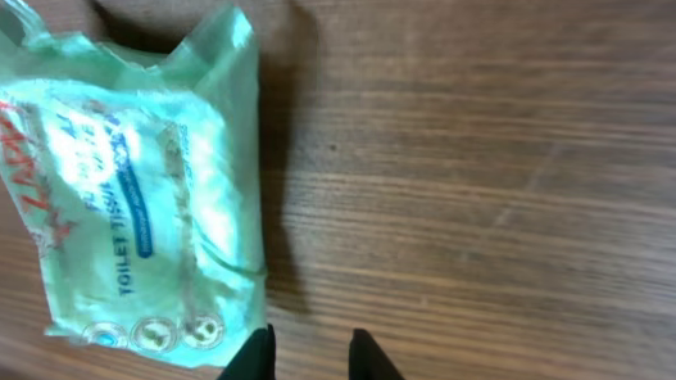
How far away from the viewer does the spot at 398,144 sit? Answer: 11.7 cm
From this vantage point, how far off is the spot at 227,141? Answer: 10.3 cm
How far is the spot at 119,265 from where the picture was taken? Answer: 12.7 cm
